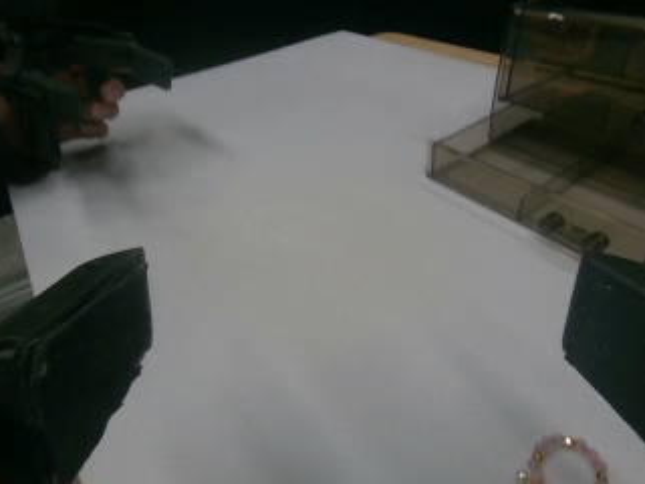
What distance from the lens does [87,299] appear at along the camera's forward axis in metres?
0.069

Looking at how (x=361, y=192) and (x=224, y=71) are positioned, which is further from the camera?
(x=224, y=71)

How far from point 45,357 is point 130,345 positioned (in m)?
0.020

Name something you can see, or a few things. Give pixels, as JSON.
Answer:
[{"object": "bracelet", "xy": [563, 460]}]

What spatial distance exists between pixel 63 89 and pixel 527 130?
1.134 ft

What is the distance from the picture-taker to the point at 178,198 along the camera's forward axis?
0.335 m

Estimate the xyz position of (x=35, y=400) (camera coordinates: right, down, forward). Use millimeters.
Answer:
(-38, 21, 56)

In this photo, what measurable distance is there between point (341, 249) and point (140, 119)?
31.7 cm

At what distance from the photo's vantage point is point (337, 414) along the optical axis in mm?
189

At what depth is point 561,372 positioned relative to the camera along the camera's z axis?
196 mm

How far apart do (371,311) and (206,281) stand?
10.0 cm

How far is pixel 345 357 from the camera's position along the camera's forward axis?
0.211 meters

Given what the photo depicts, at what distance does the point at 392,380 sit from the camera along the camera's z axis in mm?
200

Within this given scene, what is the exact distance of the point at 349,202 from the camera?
1.030 feet

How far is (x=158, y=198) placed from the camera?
337 mm

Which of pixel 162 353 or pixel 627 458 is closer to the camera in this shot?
pixel 627 458

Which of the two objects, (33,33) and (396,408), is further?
(33,33)

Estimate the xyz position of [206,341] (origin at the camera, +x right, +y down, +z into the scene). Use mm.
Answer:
(-60, 51, 224)
